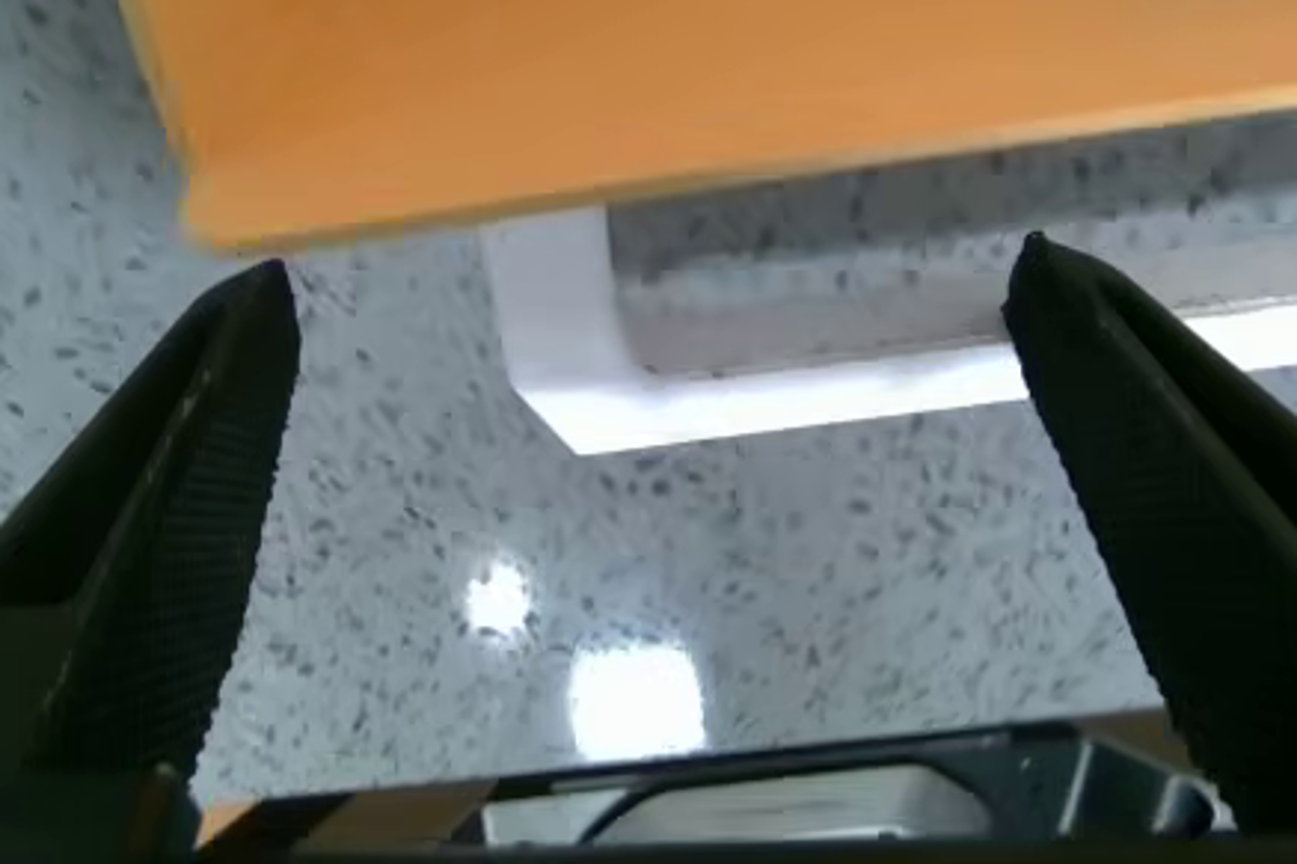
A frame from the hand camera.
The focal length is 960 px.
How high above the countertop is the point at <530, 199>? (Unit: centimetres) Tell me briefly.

Its height is 6.6 cm.

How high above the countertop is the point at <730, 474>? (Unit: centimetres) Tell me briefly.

Its height is 0.0 cm.

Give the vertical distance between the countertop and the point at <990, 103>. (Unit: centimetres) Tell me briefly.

Its height is 6.2 cm.

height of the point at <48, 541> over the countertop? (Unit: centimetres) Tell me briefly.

It's 7.2 cm up.

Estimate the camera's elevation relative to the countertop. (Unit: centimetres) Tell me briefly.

The camera is at 13.0 cm.

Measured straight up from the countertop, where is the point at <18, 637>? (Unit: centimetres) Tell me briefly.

Its height is 8.3 cm.

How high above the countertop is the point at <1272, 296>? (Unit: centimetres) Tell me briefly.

Its height is 3.0 cm.

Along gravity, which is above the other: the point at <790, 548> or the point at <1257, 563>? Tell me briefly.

It's the point at <1257, 563>.

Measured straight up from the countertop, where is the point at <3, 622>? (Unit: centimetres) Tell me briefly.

It's 8.1 cm up.

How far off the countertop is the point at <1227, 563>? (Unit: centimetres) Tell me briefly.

It's 8.0 cm up.

